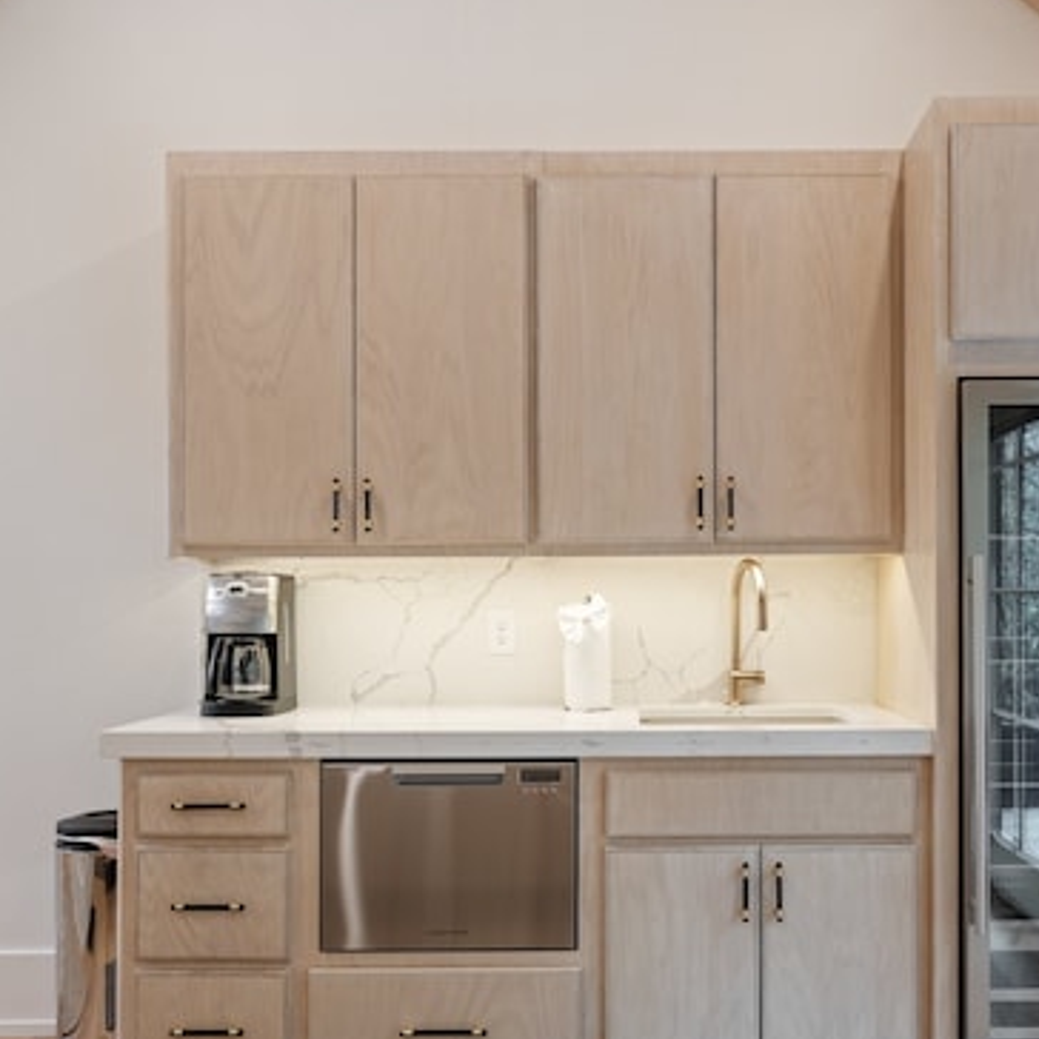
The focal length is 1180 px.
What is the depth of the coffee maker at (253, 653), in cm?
301.4
